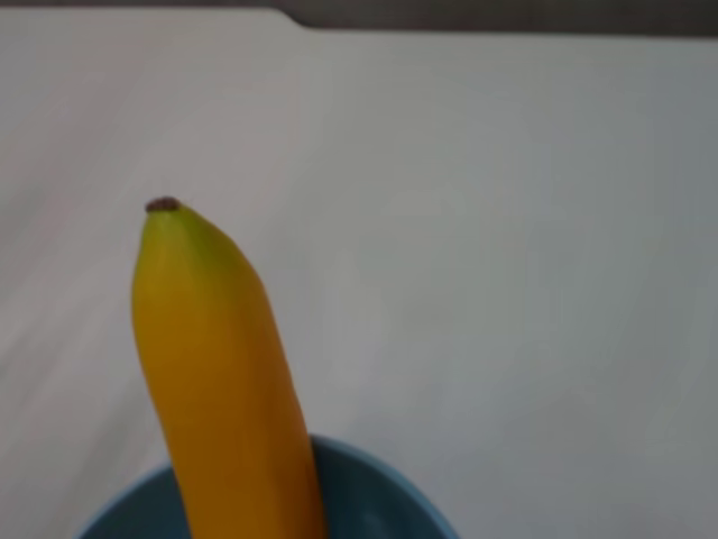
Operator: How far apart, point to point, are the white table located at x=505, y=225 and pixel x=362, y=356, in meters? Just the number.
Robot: 0.089
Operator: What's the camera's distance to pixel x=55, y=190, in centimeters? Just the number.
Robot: 38.9
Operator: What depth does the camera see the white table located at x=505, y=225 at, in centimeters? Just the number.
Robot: 30.7
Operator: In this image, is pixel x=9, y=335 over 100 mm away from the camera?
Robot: yes
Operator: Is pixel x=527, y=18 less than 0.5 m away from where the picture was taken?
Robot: yes
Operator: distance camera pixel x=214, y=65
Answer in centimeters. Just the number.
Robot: 43.7
